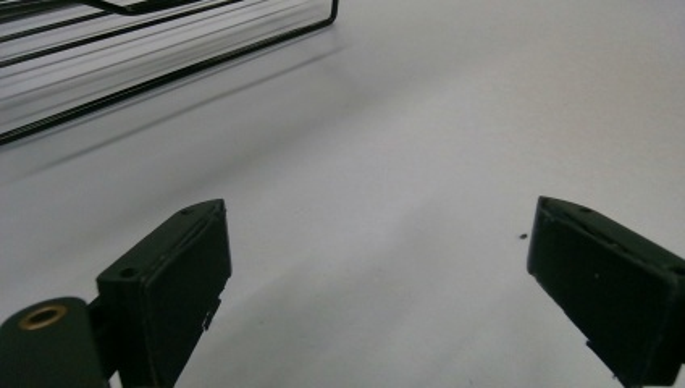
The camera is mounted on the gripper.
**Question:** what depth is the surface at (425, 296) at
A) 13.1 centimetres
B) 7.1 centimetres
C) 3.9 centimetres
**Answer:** A)

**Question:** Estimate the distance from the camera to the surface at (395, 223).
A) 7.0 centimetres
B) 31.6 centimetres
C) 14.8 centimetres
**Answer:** C)

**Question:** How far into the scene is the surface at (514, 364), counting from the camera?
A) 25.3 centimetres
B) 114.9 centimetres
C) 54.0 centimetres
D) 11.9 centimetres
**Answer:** D)

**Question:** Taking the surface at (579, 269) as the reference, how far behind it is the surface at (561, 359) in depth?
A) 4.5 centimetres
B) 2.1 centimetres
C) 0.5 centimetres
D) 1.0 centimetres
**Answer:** A)

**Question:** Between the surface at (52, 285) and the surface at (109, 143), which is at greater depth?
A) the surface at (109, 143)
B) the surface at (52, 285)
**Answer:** A)

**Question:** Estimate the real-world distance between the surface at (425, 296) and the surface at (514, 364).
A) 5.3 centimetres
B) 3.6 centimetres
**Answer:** B)

